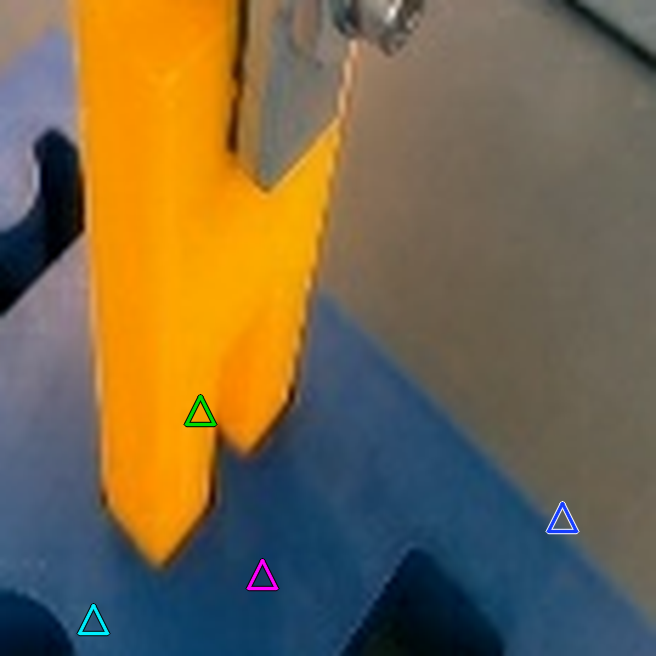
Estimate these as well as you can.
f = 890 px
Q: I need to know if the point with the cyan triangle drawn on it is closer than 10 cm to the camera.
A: No
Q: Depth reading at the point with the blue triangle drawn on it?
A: Roughly 29.8 cm
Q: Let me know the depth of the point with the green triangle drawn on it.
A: Roughly 18.6 cm
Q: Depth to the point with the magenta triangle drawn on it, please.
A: Roughly 22.4 cm
